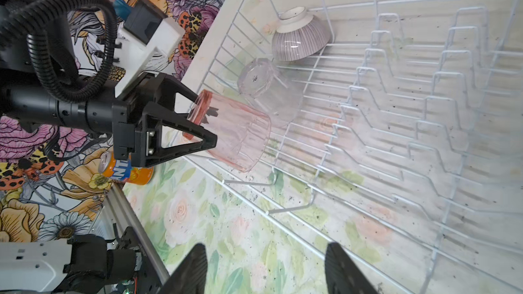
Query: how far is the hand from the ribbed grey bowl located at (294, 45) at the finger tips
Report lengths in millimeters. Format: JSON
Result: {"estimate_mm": 346}
